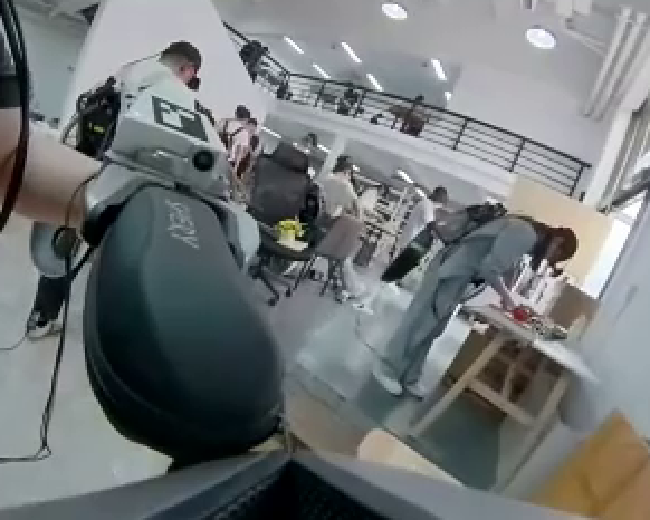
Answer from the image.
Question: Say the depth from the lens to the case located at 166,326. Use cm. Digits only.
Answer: 11.2

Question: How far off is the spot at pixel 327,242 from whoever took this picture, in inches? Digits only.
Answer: 110.2

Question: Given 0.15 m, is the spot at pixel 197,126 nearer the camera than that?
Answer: No

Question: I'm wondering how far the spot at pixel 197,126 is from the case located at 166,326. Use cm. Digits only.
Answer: 22.6

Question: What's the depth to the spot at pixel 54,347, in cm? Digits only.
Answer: 138.7

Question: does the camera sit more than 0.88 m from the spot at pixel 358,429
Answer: Yes

